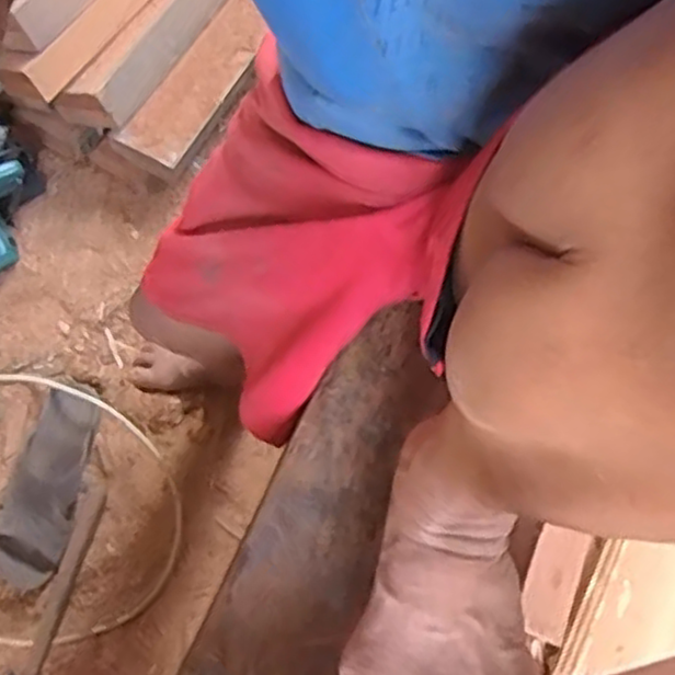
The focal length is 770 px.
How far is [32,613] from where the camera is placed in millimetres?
1077

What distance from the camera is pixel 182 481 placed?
119.3cm

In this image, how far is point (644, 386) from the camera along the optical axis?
190mm

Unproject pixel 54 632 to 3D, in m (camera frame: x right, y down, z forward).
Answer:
(-0.394, 0.399, 1.076)

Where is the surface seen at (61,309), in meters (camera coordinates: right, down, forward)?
(-0.460, -0.047, 1.226)

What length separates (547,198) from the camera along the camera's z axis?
0.211m

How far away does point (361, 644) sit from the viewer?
455 millimetres

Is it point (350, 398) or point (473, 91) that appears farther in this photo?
point (350, 398)

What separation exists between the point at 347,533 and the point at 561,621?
28.9cm

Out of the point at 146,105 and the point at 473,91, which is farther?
the point at 146,105

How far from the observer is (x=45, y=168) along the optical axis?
1267 millimetres

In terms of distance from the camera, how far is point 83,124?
1286 mm

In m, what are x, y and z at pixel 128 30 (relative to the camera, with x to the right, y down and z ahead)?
(-0.357, -0.525, 1.214)

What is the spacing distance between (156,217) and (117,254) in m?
0.092

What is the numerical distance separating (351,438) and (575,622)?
0.317 meters

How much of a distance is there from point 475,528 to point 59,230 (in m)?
1.034

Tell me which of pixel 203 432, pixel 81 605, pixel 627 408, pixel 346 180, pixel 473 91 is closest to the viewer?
pixel 627 408

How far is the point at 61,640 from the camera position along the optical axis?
1.079 metres

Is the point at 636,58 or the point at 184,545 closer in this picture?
the point at 636,58

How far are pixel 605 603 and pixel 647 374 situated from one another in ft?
2.065

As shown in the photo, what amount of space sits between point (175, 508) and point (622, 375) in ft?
3.499

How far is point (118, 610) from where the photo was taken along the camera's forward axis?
1.119m

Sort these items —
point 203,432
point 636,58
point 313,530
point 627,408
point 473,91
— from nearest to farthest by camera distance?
point 636,58 < point 627,408 < point 473,91 < point 313,530 < point 203,432
